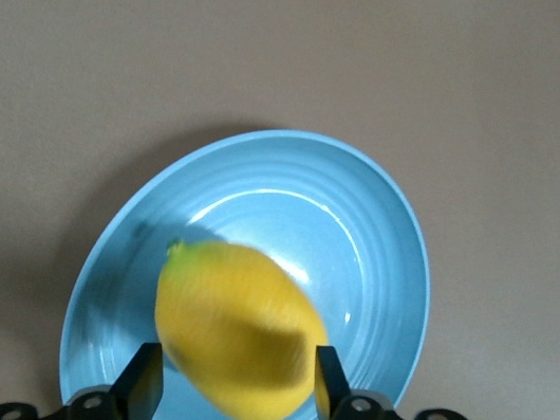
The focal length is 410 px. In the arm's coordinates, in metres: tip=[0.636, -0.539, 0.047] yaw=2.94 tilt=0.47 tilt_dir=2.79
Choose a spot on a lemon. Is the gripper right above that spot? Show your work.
Lemon: pixel (238, 327)
Where the gripper would land: (238, 376)
Offset right in the image ≈ -0.003 m
Offset up in the image ≈ 0.026 m
Image right, in the arm's axes = (cos(yaw), sin(yaw)) = (cos(2.94), sin(2.94)) = (-0.980, 0.200)
Image up, in the arm's axes = (-sin(yaw), cos(yaw)) = (-0.200, -0.980)
Move = offset right × image right + offset up × image up = -0.003 × (-0.980, 0.200) + 0.026 × (-0.200, -0.980) = (-0.002, -0.026) m
Target = tip + move = (0.636, -0.539) + (-0.002, -0.026) = (0.634, -0.565) m
Length of the move = √((-0.002)² + (-0.026)²) = 0.026 m
Lined up (within 0.02 m)? 0.026 ≥ 0.02, so no
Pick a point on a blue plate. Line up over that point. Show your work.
Blue plate: pixel (299, 196)
Where the gripper would land: (238, 376)
Offset right in the image ≈ 0.055 m
Offset up in the image ≈ 0.066 m
Image right, in the arm's axes = (cos(yaw), sin(yaw)) = (cos(2.94), sin(2.94)) = (-0.980, 0.200)
Image up, in the arm's axes = (-sin(yaw), cos(yaw)) = (-0.200, -0.980)
Move = offset right × image right + offset up × image up = 0.055 × (-0.980, 0.200) + 0.066 × (-0.200, -0.980) = (-0.067, -0.054) m
Target = tip + move = (0.636, -0.539) + (-0.067, -0.054) = (0.569, -0.593) m
Length of the move = √((-0.067)² + (-0.054)²) = 0.086 m
Lined up before moving (within 0.02 m)? 0.086 ≥ 0.02, so no
